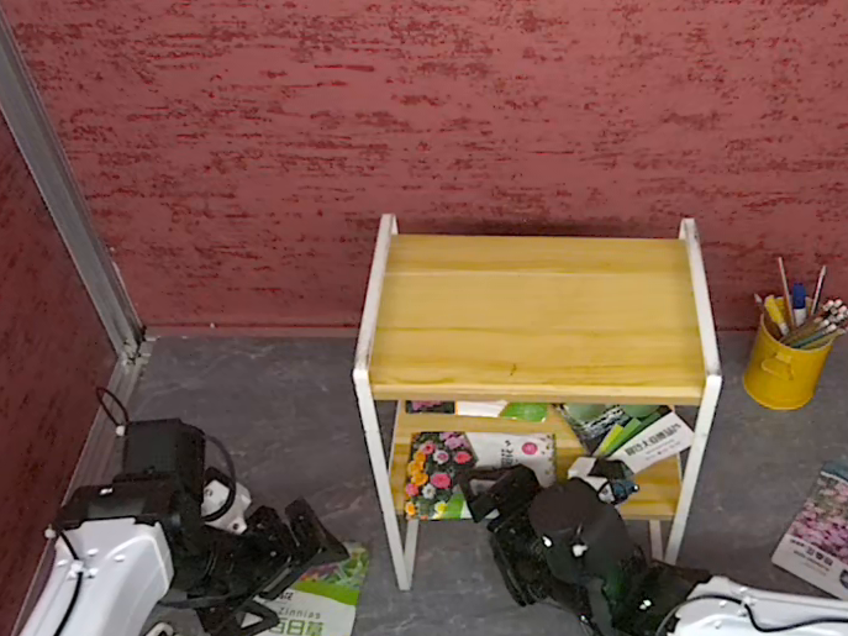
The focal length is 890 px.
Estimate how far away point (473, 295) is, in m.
0.80
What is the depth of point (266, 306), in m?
1.24
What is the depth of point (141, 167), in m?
1.07
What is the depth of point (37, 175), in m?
1.04
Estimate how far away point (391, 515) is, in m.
0.86
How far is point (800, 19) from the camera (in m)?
0.92
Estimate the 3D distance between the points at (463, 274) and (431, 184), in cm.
30.9
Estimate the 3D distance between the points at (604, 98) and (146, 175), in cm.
55.6
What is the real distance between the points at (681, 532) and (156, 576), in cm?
49.2
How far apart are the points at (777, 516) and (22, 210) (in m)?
0.94
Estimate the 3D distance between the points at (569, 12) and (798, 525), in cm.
61.7
